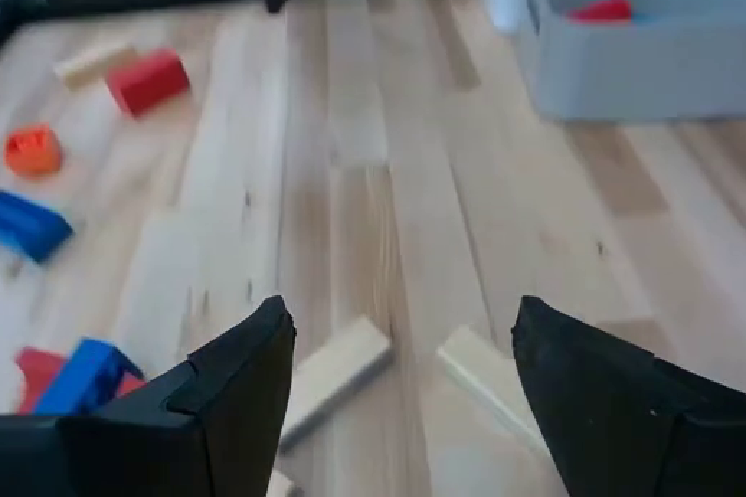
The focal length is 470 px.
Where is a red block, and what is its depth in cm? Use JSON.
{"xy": [150, 79], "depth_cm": 40.2}
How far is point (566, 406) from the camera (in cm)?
8.2
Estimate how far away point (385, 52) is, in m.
0.445
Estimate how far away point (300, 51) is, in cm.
45.9
